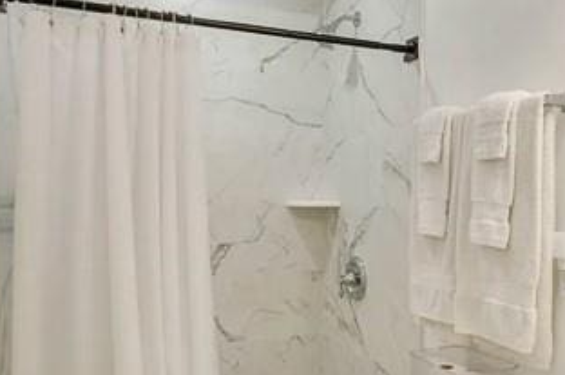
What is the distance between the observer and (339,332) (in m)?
2.27

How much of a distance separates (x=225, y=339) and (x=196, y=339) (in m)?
1.48

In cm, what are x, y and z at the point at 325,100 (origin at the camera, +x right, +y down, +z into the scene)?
(19, -37, 242)

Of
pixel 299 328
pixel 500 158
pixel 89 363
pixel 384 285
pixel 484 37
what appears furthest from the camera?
pixel 299 328

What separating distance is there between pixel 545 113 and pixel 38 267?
1083 millimetres

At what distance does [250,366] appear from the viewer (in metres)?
2.31

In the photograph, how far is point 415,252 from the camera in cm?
165

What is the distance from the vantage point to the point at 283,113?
2422mm

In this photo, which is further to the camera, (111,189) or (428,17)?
(428,17)

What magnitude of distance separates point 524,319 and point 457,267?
25 cm

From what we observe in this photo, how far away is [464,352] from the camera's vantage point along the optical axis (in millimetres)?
1523

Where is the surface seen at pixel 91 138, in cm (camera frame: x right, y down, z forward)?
(-24, -6, 80)

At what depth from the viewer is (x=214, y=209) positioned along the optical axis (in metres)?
2.33

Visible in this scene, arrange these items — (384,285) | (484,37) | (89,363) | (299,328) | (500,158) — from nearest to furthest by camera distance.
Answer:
(89,363) → (500,158) → (484,37) → (384,285) → (299,328)

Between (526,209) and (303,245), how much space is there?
4.20 ft

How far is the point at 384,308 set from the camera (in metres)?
2.00

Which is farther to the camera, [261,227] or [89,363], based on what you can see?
[261,227]

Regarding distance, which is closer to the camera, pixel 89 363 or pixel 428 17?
pixel 89 363

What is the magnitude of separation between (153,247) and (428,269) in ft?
3.22

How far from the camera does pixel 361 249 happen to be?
2.19 metres

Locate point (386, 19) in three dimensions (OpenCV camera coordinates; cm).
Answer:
(38, -61, 205)

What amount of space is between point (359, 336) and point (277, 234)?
553 mm

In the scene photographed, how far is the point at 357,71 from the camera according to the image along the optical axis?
222 cm
